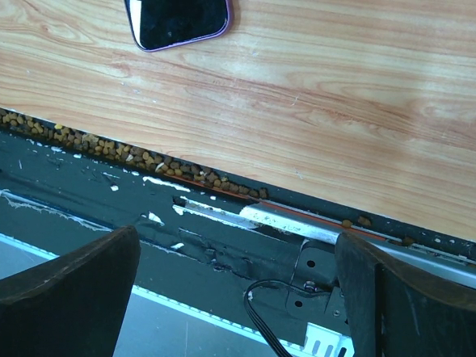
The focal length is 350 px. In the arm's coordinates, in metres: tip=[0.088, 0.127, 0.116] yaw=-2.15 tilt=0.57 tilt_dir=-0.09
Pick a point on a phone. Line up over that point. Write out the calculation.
Phone: at (170, 23)
Where the gripper would land: (285, 163)
Error right in the picture ≈ -0.075 m
Error up in the picture ≈ 0.091 m
Picture right, in the arm's axes = (cos(yaw), sin(yaw)) = (cos(-2.15), sin(-2.15)) = (-0.547, -0.837)
Picture up, in the arm's axes = (-sin(yaw), cos(yaw)) = (0.837, -0.547)
Move = error right · picture right + error up · picture up = -0.075 · (-0.547, -0.837) + 0.091 · (0.837, -0.547) = (0.117, 0.013) m
Target = tip + move = (0.088, 0.127) + (0.117, 0.013) = (0.205, 0.140) m
Distance to move = √(0.117² + 0.013²) = 0.118 m
Lined up before moving (within 0.02 m)? 0.118 ≥ 0.02, so no
